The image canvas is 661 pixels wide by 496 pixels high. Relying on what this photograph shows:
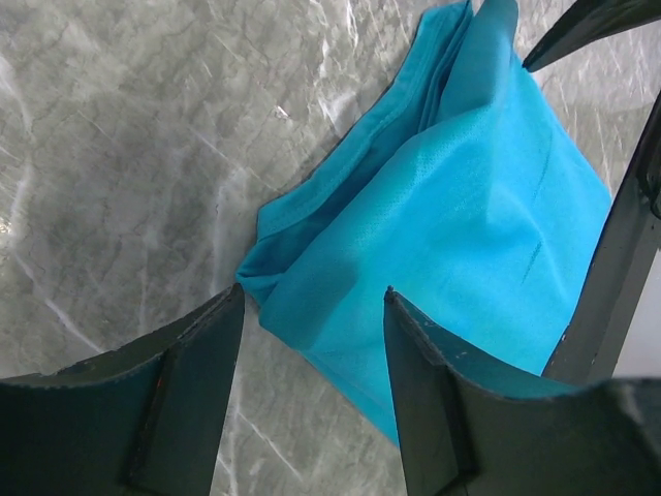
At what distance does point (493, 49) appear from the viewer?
0.199 meters

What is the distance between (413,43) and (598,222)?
0.184 metres

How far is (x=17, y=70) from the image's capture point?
134mm

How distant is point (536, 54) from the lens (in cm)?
19.1

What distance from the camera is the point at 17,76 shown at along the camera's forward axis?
0.439 feet

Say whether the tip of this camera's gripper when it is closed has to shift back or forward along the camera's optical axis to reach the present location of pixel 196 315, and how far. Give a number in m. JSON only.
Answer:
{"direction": "back", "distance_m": 0.038}

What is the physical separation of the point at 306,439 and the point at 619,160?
1.305 feet

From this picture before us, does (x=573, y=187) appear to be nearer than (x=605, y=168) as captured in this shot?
Yes

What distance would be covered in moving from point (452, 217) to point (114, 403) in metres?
0.167

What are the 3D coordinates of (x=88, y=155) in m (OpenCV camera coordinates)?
(-0.088, -0.035, 0.147)

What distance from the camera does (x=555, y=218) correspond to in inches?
10.14

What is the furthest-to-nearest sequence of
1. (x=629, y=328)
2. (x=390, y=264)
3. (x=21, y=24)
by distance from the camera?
(x=629, y=328) > (x=390, y=264) > (x=21, y=24)

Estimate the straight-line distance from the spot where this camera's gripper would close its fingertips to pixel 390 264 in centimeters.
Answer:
4.9

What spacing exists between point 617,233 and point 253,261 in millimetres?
392

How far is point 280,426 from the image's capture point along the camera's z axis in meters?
0.203

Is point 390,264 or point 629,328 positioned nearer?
point 390,264

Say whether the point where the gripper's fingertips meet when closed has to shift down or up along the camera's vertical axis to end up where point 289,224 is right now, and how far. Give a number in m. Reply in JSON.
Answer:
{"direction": "up", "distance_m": 0.030}

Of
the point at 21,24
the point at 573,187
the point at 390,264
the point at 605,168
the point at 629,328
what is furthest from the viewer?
the point at 629,328

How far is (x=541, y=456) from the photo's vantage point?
0.046 meters

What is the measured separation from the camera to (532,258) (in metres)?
0.240

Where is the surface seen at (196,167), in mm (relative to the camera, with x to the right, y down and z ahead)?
(-56, -35, 169)

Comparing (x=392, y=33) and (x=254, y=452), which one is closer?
(x=254, y=452)

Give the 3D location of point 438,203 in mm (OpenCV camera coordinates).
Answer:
(50, -22, 185)

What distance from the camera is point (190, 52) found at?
0.537 ft

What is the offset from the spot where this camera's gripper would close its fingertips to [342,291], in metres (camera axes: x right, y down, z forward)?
(0.011, 0.000, 0.020)

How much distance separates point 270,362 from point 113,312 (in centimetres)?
7.5

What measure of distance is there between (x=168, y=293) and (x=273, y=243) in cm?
5.0
